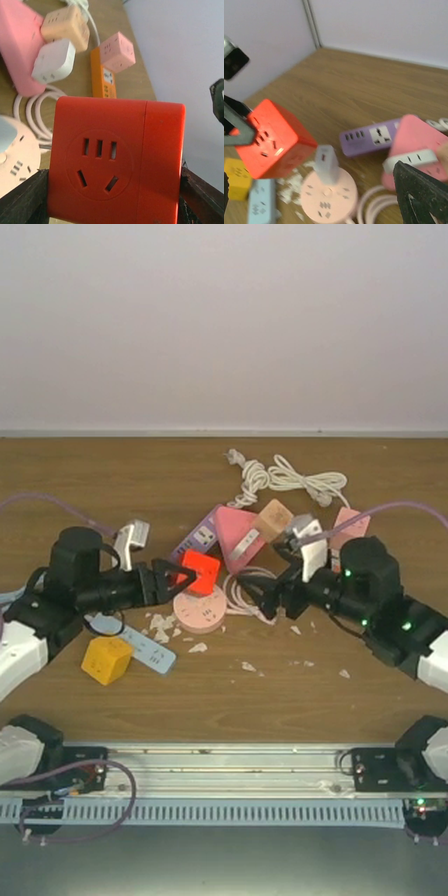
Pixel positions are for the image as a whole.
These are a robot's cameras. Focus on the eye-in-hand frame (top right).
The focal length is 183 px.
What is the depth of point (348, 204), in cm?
29.0
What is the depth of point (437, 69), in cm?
49.3
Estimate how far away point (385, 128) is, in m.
0.358
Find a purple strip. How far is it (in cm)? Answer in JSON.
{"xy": [373, 135], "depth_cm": 35.8}
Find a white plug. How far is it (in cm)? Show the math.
Pixel: (325, 162)
Endpoints: (326, 144), (326, 184)
Size in the image = 184 − 144 = 40 px
Real size ≈ 6.7 cm
Depth = focal length × real size ÷ size in the image = 183 × 6.7 ÷ 40 = 30.7 cm
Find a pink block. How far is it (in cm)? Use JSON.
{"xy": [413, 137], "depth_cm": 30.8}
